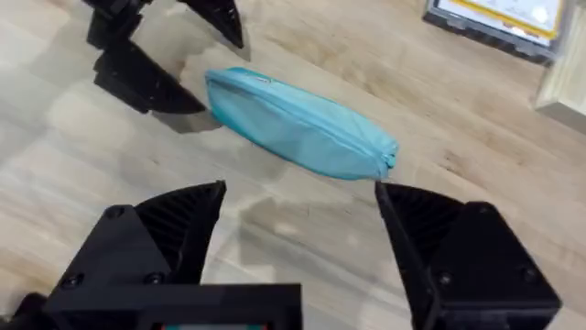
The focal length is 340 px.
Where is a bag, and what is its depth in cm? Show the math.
Location: (296, 123)
Edges: (207, 84), (391, 166)
Size in the image = √((391 − 207)² + (166 − 84)²) = 201 px
Physical size ≈ 23.2 cm
Distance = focal length × physical size / size in the image = 340 × 23.2 / 201 = 39.2 cm
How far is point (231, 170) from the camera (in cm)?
43.1
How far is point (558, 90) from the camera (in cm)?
45.8
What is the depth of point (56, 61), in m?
0.424
